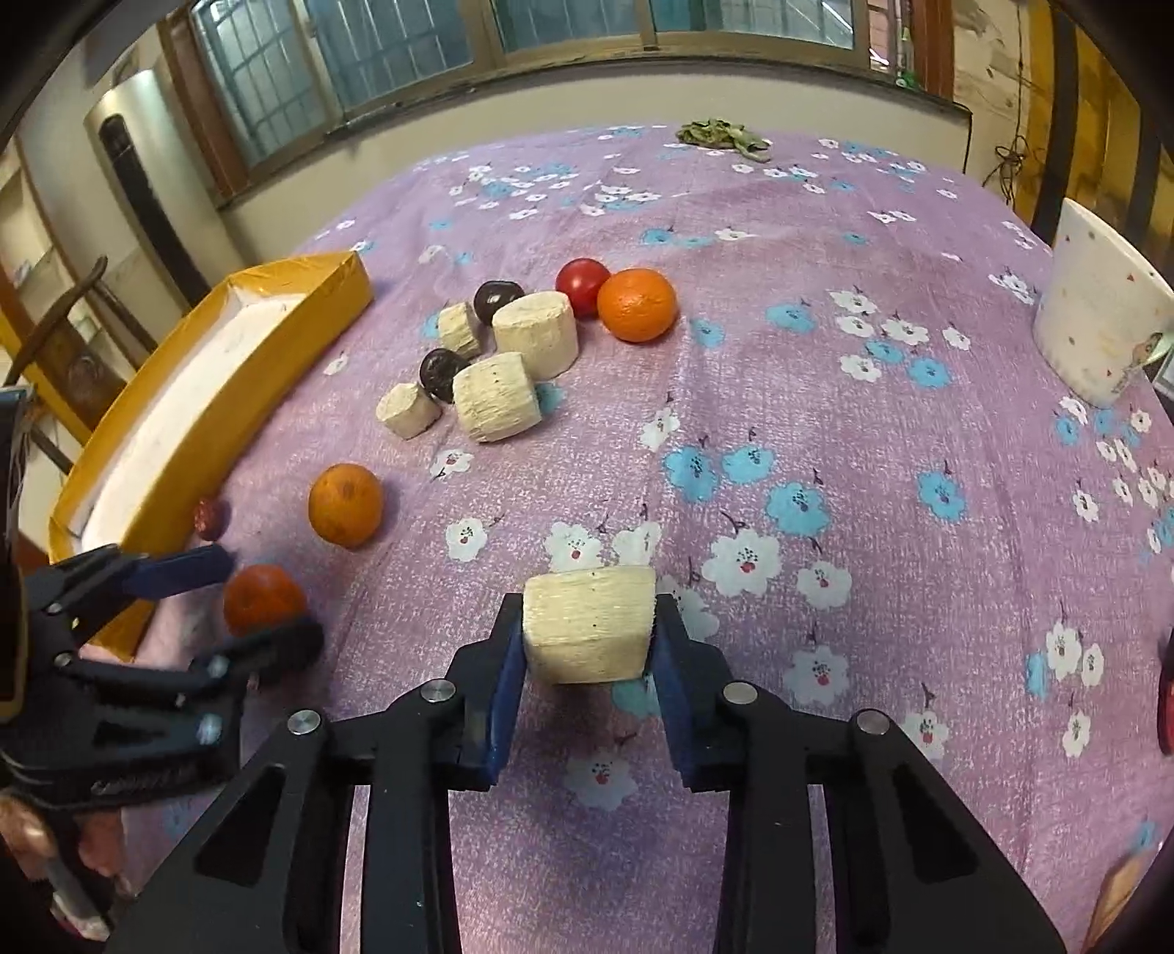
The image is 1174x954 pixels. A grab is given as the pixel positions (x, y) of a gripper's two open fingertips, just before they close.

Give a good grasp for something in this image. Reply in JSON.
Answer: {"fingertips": [[443, 434], [566, 393]]}

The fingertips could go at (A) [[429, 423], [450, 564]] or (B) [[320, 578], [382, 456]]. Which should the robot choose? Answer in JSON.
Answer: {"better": "B", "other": "misses"}

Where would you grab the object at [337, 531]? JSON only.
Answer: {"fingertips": [[314, 566], [401, 466]]}

